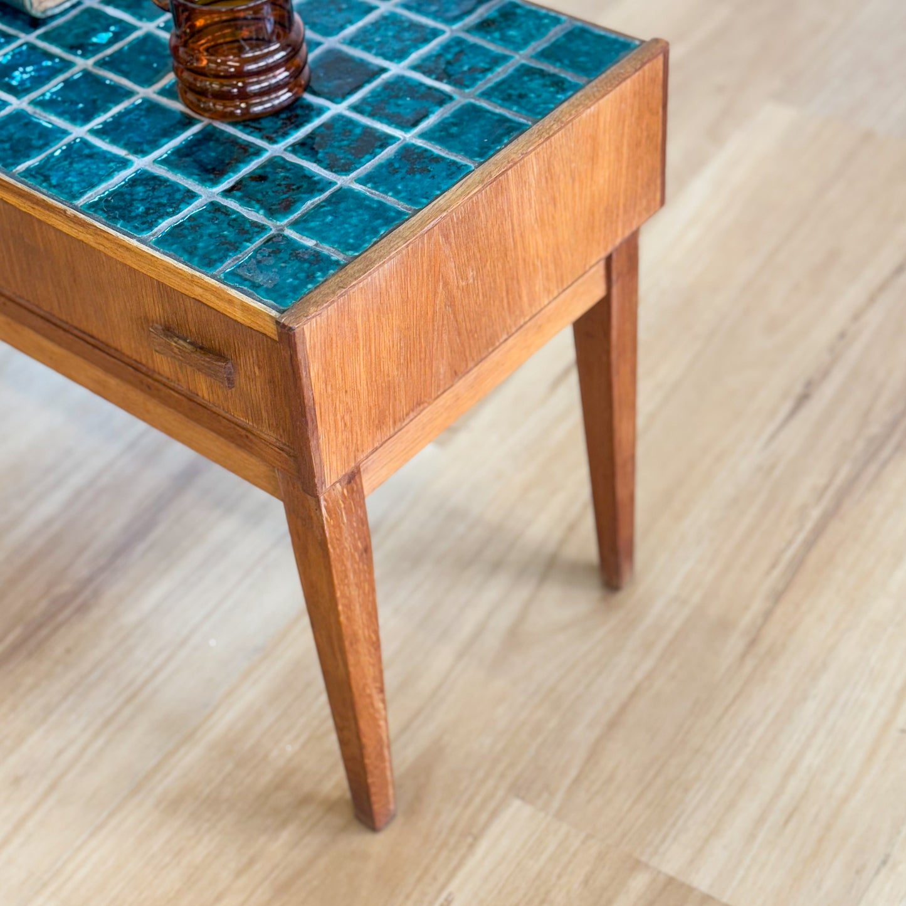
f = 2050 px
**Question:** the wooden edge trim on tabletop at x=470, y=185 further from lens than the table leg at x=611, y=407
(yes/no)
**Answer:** no

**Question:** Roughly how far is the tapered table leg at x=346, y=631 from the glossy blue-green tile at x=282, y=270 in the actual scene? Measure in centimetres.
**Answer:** about 28.2 cm

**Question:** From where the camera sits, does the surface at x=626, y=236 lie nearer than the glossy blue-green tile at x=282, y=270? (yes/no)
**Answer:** no

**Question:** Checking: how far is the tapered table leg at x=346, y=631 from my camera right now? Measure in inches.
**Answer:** about 55.0 in

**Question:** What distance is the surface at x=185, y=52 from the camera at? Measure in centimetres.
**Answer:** about 134.2 cm

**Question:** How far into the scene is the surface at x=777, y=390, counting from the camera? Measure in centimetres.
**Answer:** about 194.0 cm

